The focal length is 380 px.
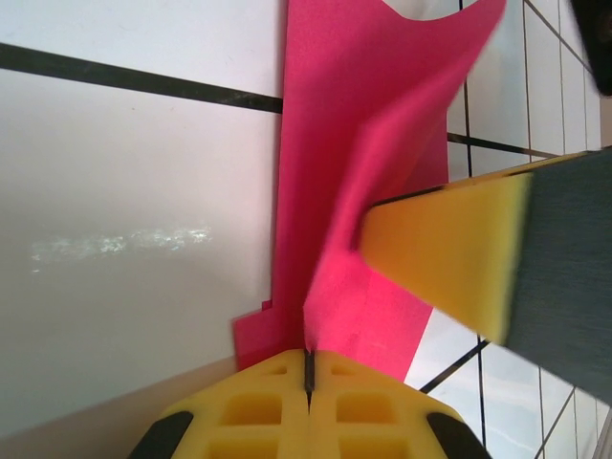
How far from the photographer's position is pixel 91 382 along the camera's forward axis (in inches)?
2.59

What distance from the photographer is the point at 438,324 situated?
0.155m

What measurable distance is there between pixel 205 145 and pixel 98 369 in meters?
0.048

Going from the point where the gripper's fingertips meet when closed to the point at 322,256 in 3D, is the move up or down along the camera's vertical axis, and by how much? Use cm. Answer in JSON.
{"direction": "up", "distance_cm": 2.7}

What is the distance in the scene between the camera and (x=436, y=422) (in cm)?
6.1

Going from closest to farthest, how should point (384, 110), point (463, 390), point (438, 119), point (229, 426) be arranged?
point (229, 426) → point (384, 110) → point (438, 119) → point (463, 390)

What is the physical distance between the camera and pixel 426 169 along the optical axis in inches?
5.73

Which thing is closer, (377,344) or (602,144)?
(377,344)

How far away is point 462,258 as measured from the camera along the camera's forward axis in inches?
3.20

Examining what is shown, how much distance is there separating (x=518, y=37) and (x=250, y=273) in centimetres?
24.5

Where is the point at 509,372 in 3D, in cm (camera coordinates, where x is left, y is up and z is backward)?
(-11.7, -8.0, -21.4)

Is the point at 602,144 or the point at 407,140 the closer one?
the point at 407,140

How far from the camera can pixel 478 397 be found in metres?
0.183

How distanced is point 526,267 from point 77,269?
0.277 feet

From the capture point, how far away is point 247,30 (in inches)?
3.54

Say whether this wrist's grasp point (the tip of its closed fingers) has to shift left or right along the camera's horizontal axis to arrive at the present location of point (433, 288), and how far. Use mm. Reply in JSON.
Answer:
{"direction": "right", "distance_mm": 28}

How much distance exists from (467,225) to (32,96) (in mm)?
84

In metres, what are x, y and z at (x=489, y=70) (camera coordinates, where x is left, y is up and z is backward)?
(-0.098, 0.086, -0.199)

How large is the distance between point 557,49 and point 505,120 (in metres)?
0.153

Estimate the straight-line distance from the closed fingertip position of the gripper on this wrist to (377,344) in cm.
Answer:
3.7

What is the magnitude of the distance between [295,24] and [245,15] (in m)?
0.015

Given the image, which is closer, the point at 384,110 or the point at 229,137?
the point at 229,137

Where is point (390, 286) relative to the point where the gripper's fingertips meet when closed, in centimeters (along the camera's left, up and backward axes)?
(-2.7, 1.6, -3.3)

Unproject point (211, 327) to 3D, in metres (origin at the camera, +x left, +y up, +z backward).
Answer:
(0.020, -0.021, -0.082)

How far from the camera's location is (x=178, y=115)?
0.255 feet

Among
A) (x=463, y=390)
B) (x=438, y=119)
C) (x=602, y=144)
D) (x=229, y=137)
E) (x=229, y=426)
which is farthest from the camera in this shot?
(x=602, y=144)

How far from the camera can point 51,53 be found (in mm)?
62
